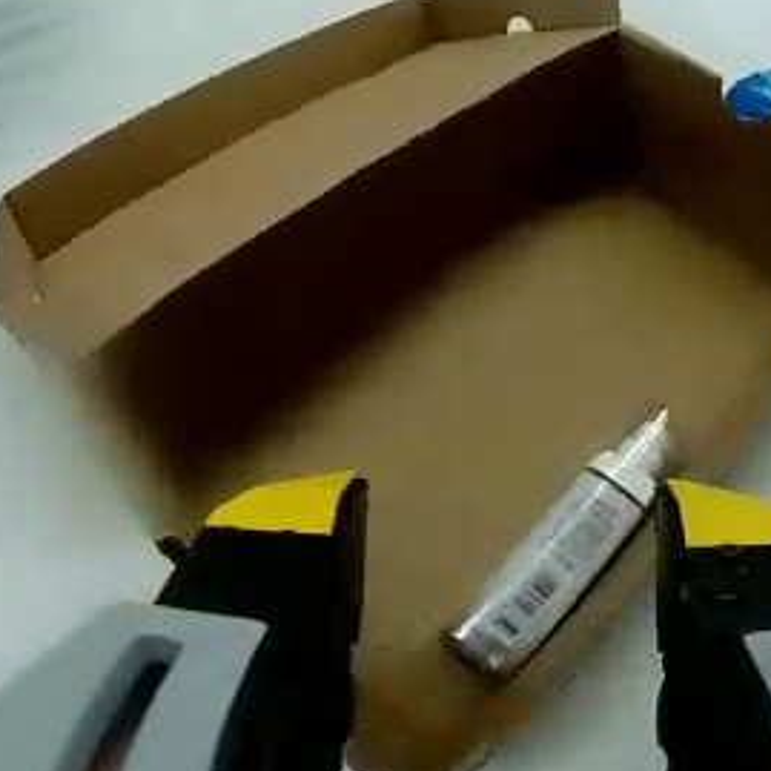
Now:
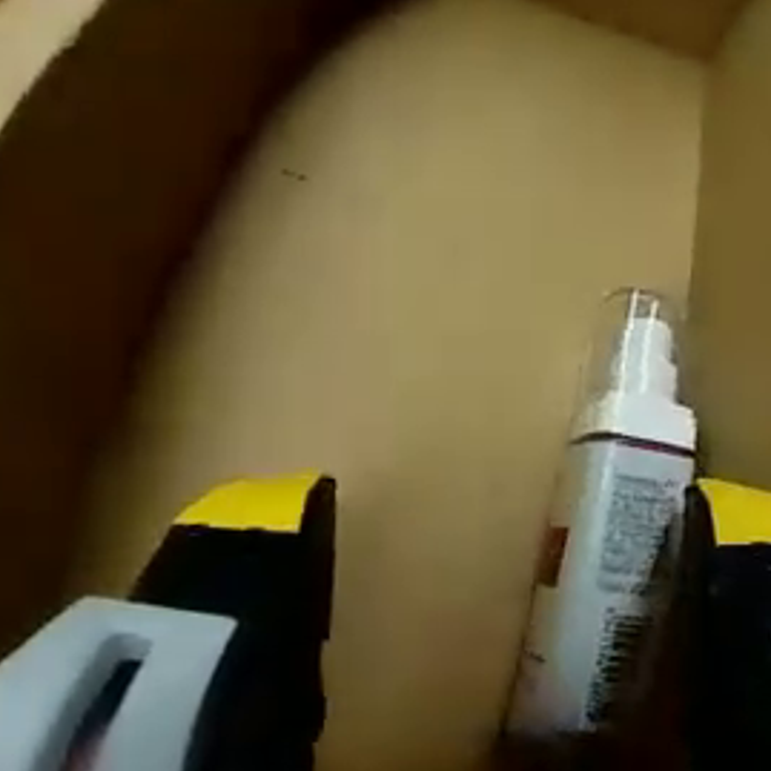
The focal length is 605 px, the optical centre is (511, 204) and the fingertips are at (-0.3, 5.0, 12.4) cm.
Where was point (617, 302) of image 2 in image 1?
[648, 417]
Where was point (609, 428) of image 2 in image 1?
[603, 470]
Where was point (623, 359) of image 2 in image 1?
[630, 441]
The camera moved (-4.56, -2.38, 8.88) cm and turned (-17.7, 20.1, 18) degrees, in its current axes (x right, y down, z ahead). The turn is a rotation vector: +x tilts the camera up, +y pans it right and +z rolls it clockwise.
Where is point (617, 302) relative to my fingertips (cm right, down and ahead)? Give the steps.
Same point in image 1: (648, 417)
Lens distortion: too large to triangulate
Estimated depth: about 16.4 cm
Right of the camera = (x - centre x) * depth / focal length = (617 - 511) * 16.4 / 605 = 2.9 cm
Down from the camera = (y - centre y) * depth / focal length = (302 - 204) * 16.4 / 605 = 2.7 cm
From the fingertips = (right, down, depth) - fingertips = (2.9, 2.7, 16.4) - (-0.3, 5.0, 12.4) = (3.2, -2.3, 4.0) cm
Between the fingers? no
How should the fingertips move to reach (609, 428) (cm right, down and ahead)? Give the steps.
Same point in image 1: (603, 470)
Lens distortion: too large to triangulate
Estimated depth: about 13.0 cm
Right of the camera: about 2.2 cm
Down from the camera: about 5.1 cm
From the fingertips = (right, down, depth) - fingertips = (2.2, 5.1, 13.0) - (-0.3, 5.0, 12.4) = (2.5, 0.1, 0.6) cm
Between the fingers? maybe
